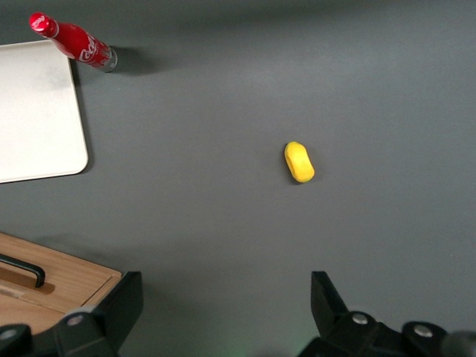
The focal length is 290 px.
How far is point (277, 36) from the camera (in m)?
0.569
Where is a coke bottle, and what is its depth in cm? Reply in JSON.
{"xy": [71, 40], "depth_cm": 43.6}
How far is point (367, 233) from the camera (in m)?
0.629
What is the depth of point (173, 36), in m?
0.566
